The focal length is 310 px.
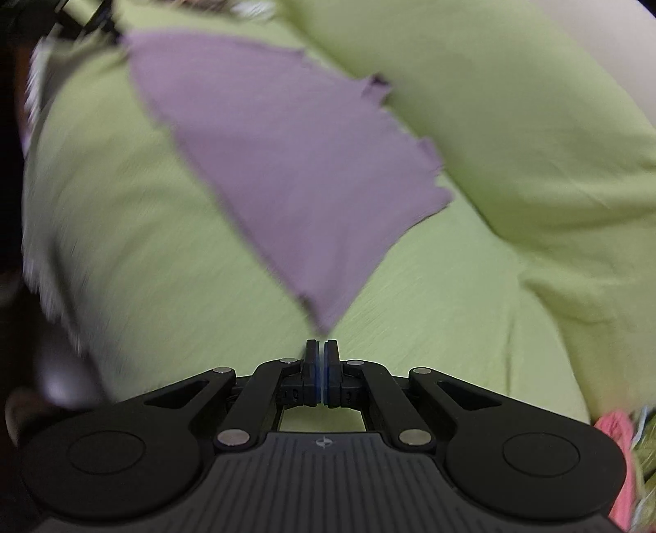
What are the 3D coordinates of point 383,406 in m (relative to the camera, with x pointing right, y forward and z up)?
(0.014, 0.070, -0.031)

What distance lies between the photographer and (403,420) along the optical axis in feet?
0.208

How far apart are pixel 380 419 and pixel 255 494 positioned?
0.037 metres

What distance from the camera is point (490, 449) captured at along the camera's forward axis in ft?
0.161

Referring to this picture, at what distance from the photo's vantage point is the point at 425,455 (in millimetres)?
51

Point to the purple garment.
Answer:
(287, 164)

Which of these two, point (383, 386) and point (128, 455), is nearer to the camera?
point (128, 455)

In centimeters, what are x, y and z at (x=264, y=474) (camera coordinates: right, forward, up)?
(-1.2, 4.6, -3.5)

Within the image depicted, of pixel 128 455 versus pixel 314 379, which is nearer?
pixel 128 455

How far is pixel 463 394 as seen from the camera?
7.8 centimetres

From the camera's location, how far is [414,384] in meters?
0.086

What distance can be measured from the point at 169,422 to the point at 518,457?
7.6cm

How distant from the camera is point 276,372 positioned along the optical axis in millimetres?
92

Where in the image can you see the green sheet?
(450,307)

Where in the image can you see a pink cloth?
(617,427)

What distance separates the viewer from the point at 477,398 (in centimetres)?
7.4

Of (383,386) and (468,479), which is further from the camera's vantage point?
(383,386)

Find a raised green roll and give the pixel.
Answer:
[532, 122]

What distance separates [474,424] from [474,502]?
23mm

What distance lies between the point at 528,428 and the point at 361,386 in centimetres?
5.4

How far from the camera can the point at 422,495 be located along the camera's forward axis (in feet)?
0.133
